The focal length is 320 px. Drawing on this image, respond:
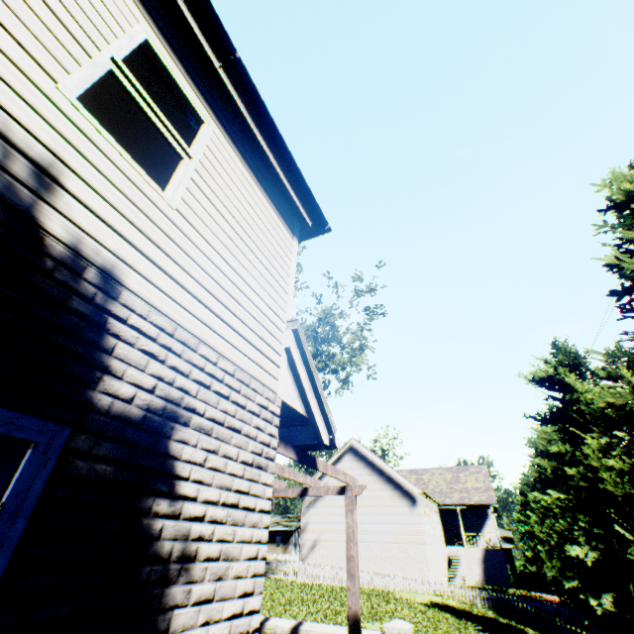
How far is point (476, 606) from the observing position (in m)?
18.2

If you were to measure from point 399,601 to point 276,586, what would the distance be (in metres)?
7.67

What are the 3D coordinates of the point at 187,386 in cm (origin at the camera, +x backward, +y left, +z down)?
(-251, 102, 55)

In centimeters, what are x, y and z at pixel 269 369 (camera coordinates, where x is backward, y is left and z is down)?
(-368, 55, 61)

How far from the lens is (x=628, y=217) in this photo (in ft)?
20.8

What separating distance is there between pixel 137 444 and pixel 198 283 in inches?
56.0

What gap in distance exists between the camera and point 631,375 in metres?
9.52

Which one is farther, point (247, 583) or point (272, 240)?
point (272, 240)

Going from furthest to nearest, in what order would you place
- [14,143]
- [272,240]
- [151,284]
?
1. [272,240]
2. [151,284]
3. [14,143]

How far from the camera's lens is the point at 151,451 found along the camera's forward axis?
211 centimetres

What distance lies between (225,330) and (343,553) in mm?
28607

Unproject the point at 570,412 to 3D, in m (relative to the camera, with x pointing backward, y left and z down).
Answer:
(-13.48, -10.76, 4.06)

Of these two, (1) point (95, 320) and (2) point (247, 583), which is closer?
(1) point (95, 320)

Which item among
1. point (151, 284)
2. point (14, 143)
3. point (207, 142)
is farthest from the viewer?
point (207, 142)

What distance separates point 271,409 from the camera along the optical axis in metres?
3.53

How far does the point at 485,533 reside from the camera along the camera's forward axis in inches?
1160

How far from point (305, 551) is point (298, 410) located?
93.2 ft

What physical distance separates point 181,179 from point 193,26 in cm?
202

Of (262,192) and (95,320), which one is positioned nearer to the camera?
(95,320)

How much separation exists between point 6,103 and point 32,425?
1791 millimetres

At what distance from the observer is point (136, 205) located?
246 cm

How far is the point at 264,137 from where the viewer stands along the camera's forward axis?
447 cm

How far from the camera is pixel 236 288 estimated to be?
3.43 metres
